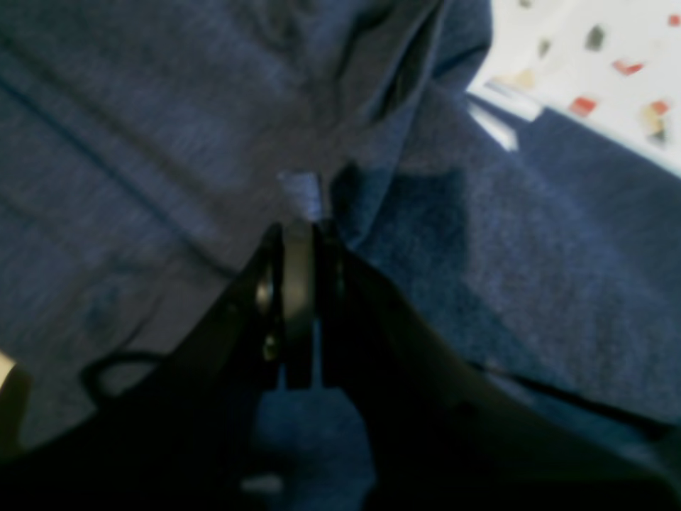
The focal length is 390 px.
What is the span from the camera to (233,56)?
153 millimetres

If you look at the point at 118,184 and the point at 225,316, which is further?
the point at 118,184

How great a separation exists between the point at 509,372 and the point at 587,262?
0.157 feet

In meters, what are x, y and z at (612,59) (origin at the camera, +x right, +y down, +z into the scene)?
(0.111, -0.080, 0.167)

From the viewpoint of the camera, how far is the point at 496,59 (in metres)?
0.151

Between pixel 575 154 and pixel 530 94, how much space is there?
0.028 metres

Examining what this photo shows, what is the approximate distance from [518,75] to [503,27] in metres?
0.020

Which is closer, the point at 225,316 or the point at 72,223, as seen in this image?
the point at 225,316

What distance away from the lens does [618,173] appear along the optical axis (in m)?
0.153

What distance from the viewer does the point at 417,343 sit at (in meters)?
0.071

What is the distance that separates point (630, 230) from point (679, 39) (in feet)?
0.291

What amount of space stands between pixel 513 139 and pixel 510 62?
2.9 centimetres

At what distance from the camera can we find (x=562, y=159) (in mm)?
152

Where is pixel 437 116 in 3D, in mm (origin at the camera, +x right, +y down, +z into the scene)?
(35, -51, 146)

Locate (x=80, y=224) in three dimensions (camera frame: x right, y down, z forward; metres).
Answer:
(-0.097, -0.012, 0.137)

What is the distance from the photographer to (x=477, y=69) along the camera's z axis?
0.150 metres

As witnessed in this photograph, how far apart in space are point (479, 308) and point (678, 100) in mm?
126

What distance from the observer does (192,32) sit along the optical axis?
15.2cm

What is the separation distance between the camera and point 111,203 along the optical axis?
13.9cm

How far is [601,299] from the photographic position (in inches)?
5.69
